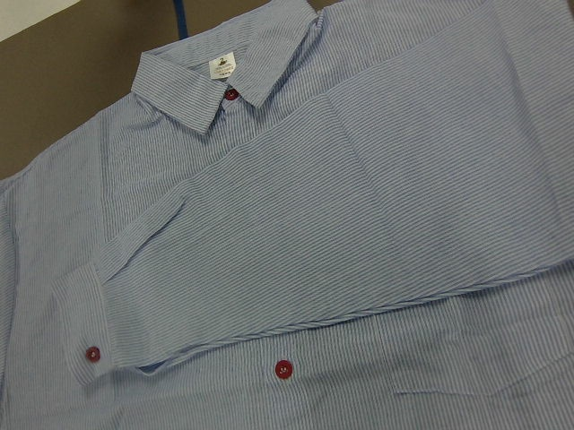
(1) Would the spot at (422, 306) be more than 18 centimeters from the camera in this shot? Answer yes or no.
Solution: yes
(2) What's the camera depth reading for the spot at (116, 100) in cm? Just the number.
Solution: 42.1
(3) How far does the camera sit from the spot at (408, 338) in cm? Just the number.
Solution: 27.7
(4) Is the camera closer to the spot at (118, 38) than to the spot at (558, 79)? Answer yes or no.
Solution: no
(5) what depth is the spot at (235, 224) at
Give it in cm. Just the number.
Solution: 34.2
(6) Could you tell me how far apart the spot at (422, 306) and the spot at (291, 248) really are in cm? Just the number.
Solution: 10.4
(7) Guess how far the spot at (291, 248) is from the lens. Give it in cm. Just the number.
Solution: 32.1
